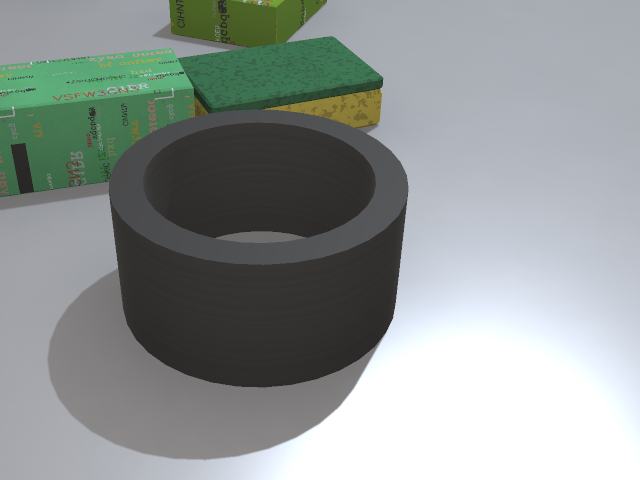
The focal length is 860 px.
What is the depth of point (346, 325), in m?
0.27
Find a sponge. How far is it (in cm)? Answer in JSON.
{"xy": [288, 81], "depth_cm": 39.5}
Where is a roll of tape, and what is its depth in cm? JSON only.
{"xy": [258, 287], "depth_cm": 24.6}
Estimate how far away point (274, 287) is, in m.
0.25
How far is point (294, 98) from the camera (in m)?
0.39
